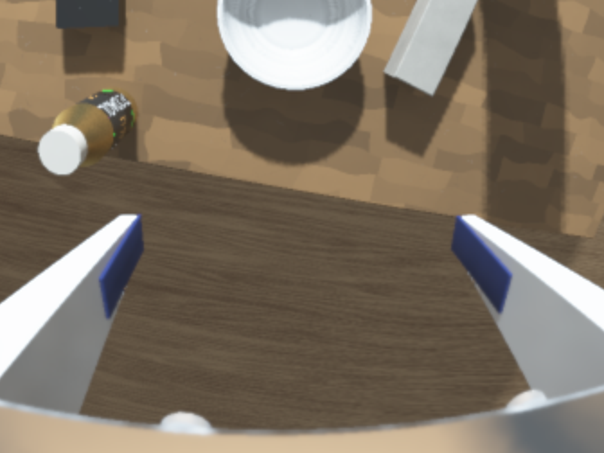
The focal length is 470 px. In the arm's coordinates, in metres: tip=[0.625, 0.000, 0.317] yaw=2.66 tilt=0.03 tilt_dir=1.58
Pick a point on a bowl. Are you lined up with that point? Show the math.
Bowl: at (293, 13)
Spot straight below the gripper: (273, 85)
Gap right in the image ~ 0.017 m
Gap up in the image ~ 0.055 m
Image right, in the arm's axes = (cos(yaw), sin(yaw)) = (cos(2.66), sin(2.66)) = (-0.886, 0.463)
Image up, in the arm's axes = (-sin(yaw), cos(yaw)) = (-0.463, -0.886)
Move = gap right * image right + gap up * image up = 0.017 * (-0.886, 0.463) + 0.055 * (-0.463, -0.886) = (-0.041, -0.041) m
Target = tip + move = (0.625, 0.000) + (-0.041, -0.041) = (0.584, -0.041) m
Distance to move = sqrt((-0.041)**2 + (-0.041)**2) = 0.058 m
Lined up (within 0.02 m)? 0.058 >= 0.02, so no
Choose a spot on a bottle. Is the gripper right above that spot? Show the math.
Bottle: at (88, 130)
Spot straight below the gripper: (273, 85)
Gap right in the image ~ -0.126 m
Gap up in the image ~ -0.018 m
Image right, in the arm's axes = (cos(yaw), sin(yaw)) = (cos(2.66), sin(2.66)) = (-0.886, 0.463)
Image up, in the arm's axes = (-sin(yaw), cos(yaw)) = (-0.463, -0.886)
Move = gap right * image right + gap up * image up = -0.126 * (-0.886, 0.463) + (-0.018) * (-0.463, -0.886) = (0.120, -0.042) m
Target = tip + move = (0.625, 0.000) + (0.120, -0.042) = (0.745, -0.042) m
Distance to move = sqrt(0.120**2 + (-0.042)**2) = 0.127 m
Lined up (within 0.02 m)? 0.127 >= 0.02, so no
